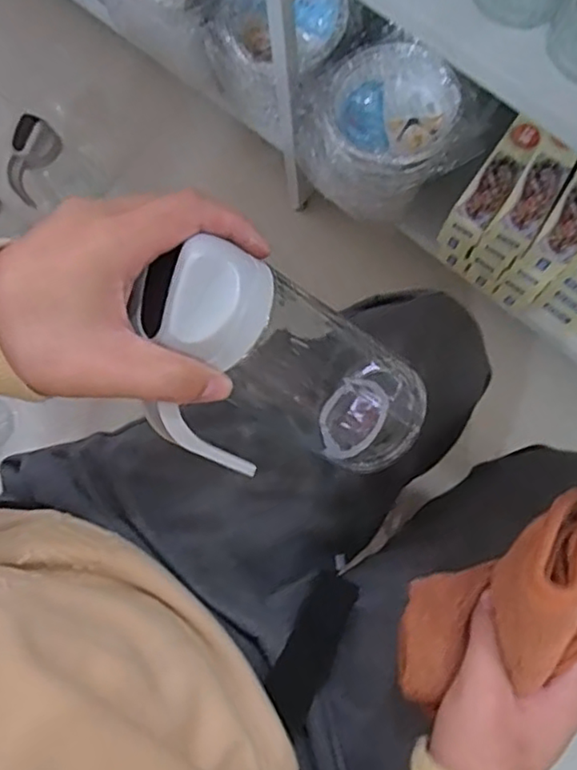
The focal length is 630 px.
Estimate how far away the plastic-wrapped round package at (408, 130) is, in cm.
75.3
